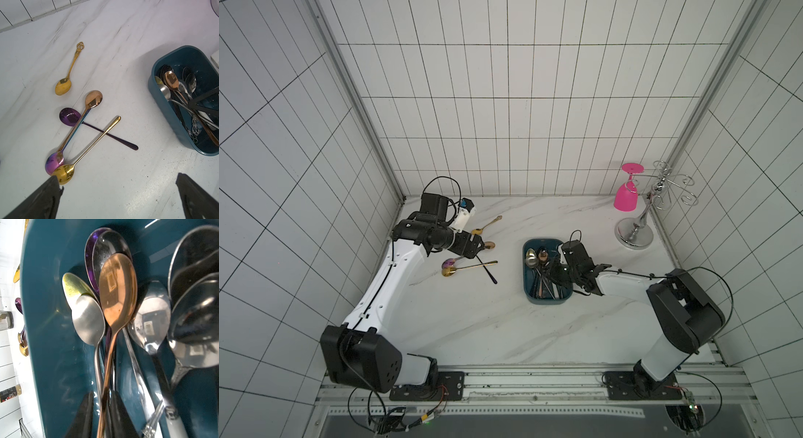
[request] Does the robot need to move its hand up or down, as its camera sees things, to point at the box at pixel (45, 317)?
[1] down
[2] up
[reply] 2
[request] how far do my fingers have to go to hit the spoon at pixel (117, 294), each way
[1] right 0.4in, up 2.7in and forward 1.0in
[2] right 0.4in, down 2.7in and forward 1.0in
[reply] 1
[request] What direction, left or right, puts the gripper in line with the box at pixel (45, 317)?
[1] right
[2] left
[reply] 2
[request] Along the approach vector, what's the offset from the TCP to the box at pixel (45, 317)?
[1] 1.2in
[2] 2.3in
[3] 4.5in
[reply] 2
